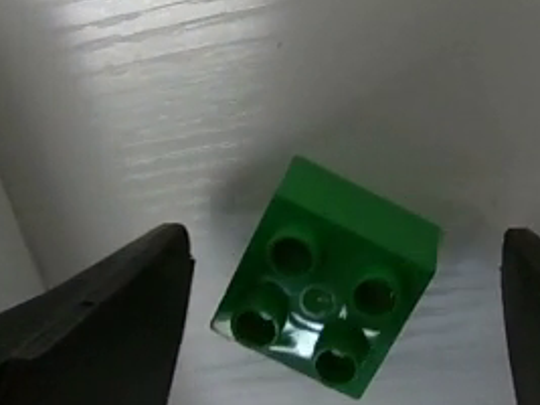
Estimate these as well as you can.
[INFO] the point at column 516, row 244 depth from viewpoint (inches): 5.2
[INFO] the point at column 462, row 191 depth (inches): 5.8
[INFO] depth of the point at column 286, row 320 (inches): 5.8
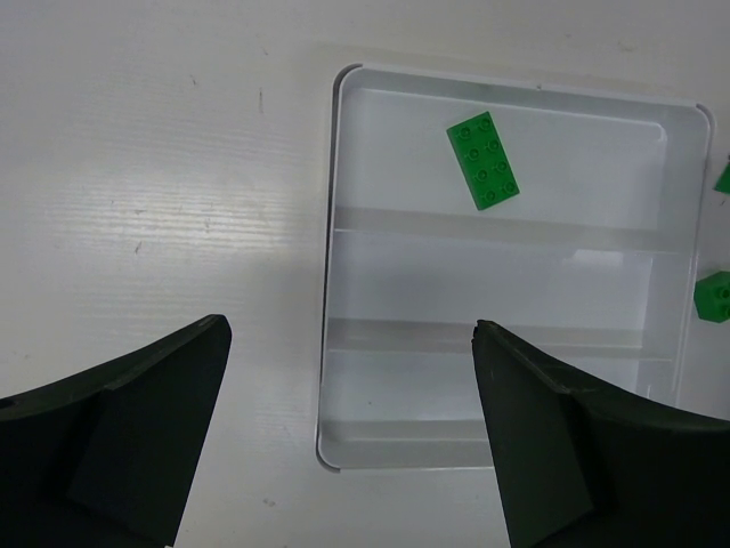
[INFO] the point at column 432, row 426 depth from viewpoint (inches): 13.7
[INFO] the point at column 178, row 404 depth (inches): 4.4
[INFO] depth of the point at column 53, row 388 (inches): 3.2
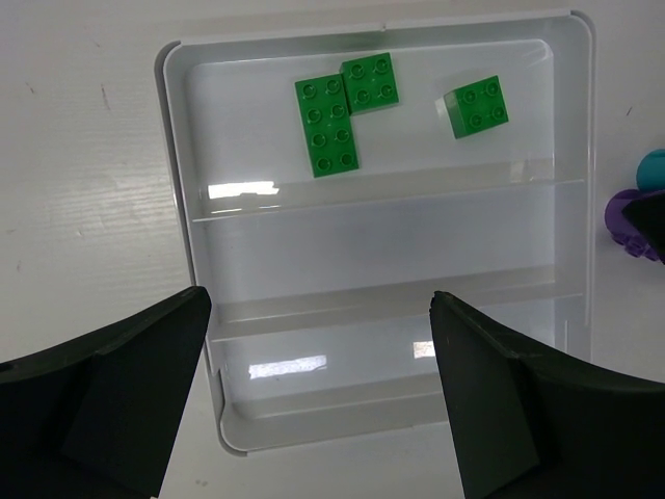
[INFO] the point at column 47, row 451 depth from viewpoint (inches): 2.7
[INFO] the point at column 140, row 428 depth (inches): 3.9
[INFO] depth of the point at column 448, row 166 (inches): 11.6
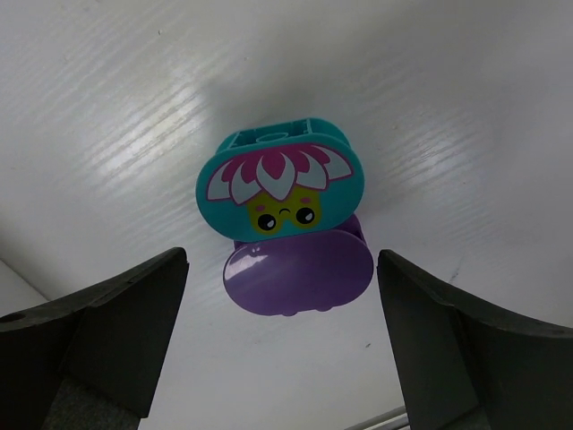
[INFO] the point at column 321, row 389 depth from viewpoint (inches): 8.6
[INFO] the point at column 186, row 270 depth (inches): 6.0
[INFO] depth of the point at column 540, row 62 (inches): 5.5
